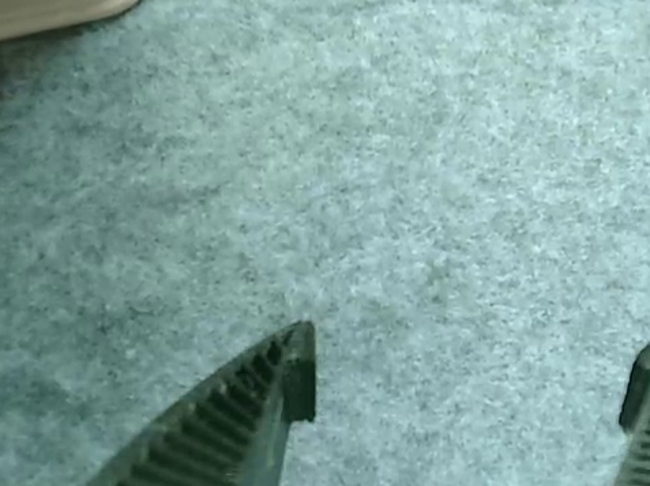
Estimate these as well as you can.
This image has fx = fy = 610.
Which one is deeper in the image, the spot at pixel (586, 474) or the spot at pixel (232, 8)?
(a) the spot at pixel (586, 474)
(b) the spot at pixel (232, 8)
b
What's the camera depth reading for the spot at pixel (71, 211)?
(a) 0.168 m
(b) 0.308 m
a
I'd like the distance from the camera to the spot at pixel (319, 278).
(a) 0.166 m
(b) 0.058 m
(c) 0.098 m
a
